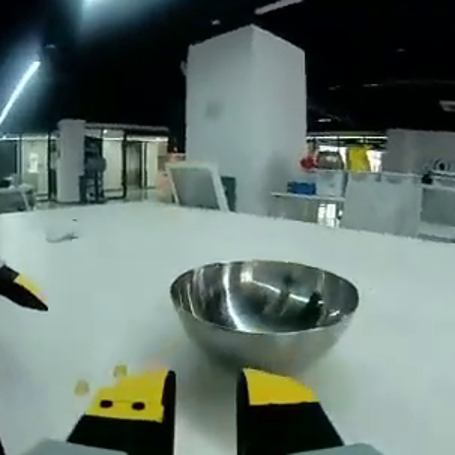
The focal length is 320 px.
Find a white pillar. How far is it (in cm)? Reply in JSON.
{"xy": [247, 72], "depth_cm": 304.8}
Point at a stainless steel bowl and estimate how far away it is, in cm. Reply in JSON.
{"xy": [263, 316], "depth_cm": 35.5}
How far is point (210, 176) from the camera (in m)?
1.597
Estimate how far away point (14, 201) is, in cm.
506.4
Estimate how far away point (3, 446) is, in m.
0.168
